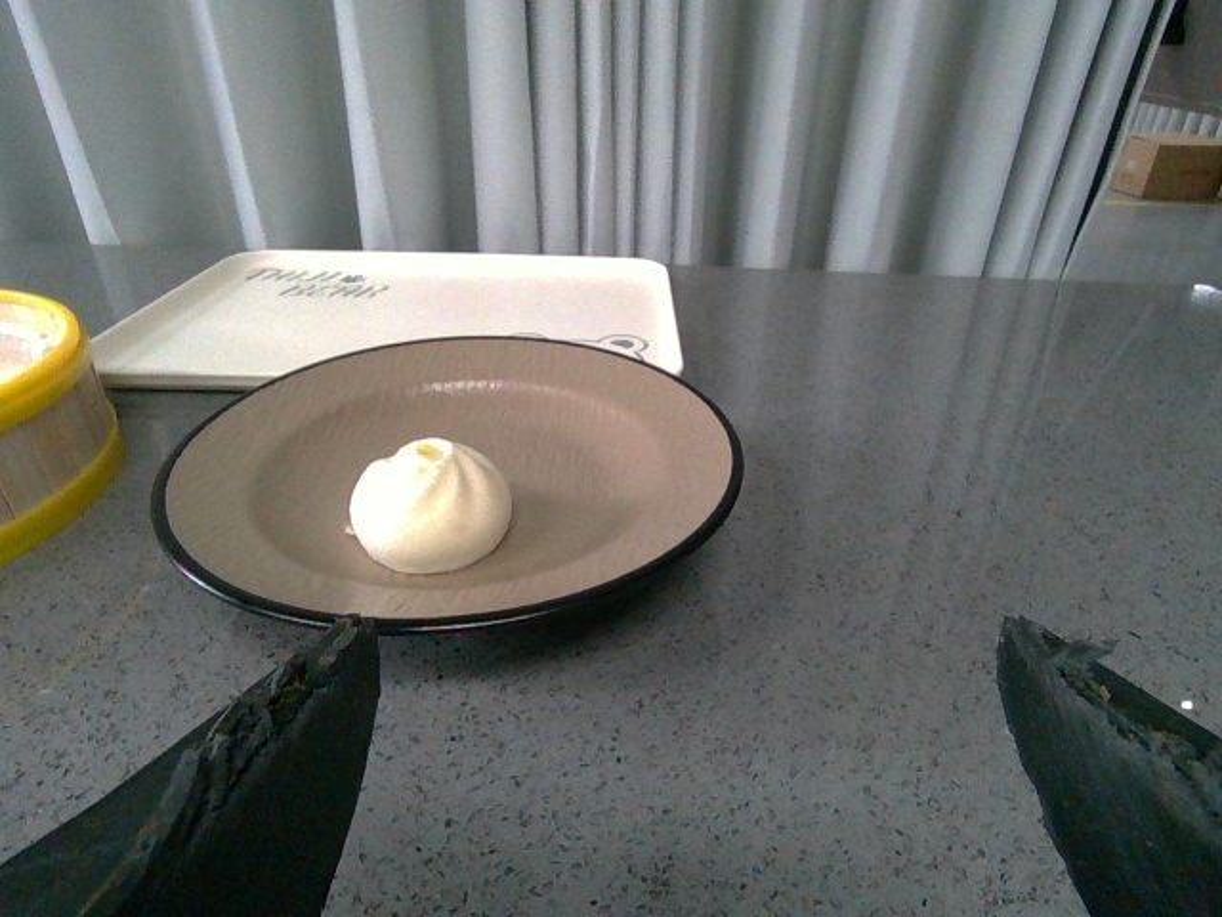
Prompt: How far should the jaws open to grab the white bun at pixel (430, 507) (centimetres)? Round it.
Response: 6

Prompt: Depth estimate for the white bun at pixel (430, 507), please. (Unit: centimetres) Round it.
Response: 26

